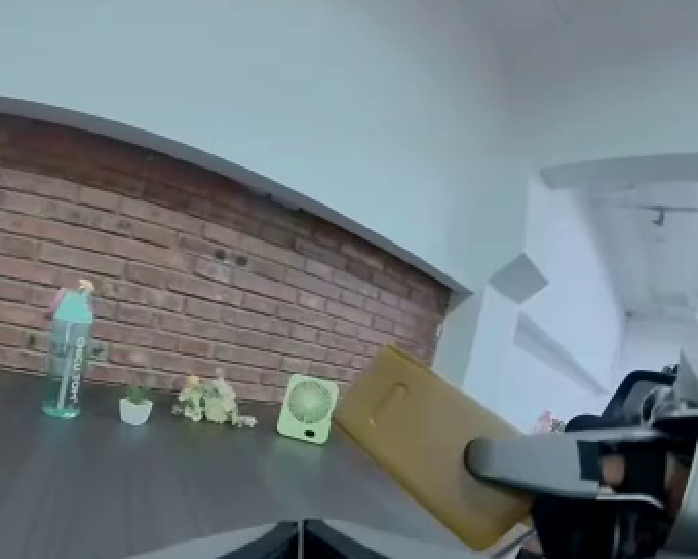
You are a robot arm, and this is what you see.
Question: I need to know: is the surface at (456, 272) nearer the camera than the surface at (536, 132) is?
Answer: Yep.

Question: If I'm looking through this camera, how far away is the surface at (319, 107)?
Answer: 3.3 feet.

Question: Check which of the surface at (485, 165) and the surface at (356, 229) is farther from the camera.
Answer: The surface at (485, 165).

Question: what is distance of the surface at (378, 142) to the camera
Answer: 3.8 feet.

